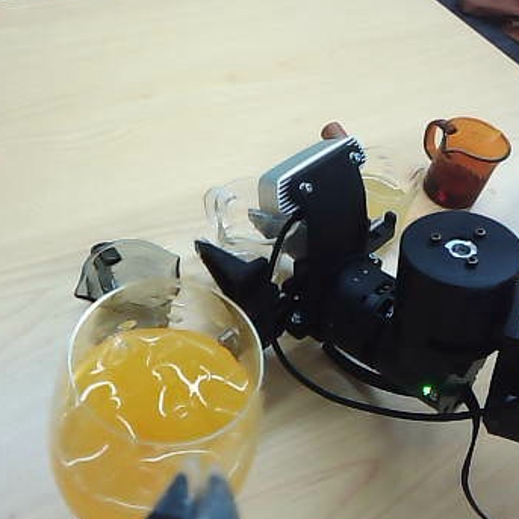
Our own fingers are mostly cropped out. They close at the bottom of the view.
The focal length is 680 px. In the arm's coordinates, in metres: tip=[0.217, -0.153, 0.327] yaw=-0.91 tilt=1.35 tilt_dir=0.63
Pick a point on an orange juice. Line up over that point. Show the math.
Orange juice: pixel (159, 401)
Where the gripper would land: below the image
Error right in the image ~ -0.014 m
Error up in the image ~ 0.097 m
Image right, in the arm's axes = (cos(yaw), sin(yaw)) = (cos(-0.91), sin(-0.91)) = (0.614, -0.790)
Image up, in the arm's axes = (-sin(yaw), cos(yaw)) = (0.790, 0.614)
Move = error right * image right + error up * image up = -0.014 * (0.614, -0.790) + 0.097 * (0.790, 0.614) = (0.068, 0.071) m
Target = tip + move = (0.217, -0.153) + (0.068, 0.071) = (0.285, -0.082) m
Distance to move = sqrt(0.068**2 + 0.071**2) = 0.098 m
Lined up before the move (within 0.02 m)? 0.098 >= 0.02, so no
